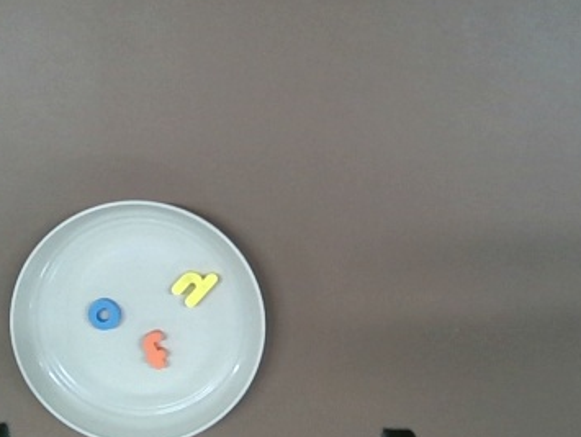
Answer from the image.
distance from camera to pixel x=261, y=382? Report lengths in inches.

20.6 inches

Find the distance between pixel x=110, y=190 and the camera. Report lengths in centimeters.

49.2 centimeters

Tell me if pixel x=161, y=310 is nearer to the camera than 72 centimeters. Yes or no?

Yes

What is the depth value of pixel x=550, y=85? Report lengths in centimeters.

50.4 centimeters

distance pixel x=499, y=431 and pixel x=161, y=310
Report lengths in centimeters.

30.0 centimeters

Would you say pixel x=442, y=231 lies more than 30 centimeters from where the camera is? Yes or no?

Yes

